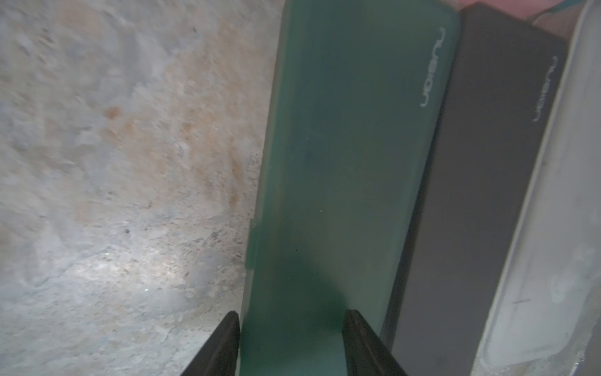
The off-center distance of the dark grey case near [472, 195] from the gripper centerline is 100 mm right.
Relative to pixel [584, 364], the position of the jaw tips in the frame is higher.
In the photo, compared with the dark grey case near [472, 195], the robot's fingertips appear lower.
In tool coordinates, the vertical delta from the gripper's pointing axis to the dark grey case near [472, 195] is 36 mm up.
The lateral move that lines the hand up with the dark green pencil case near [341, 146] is 22 mm right.
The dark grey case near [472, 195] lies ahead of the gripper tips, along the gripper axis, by 44 mm.
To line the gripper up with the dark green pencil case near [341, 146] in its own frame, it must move 64 mm up.
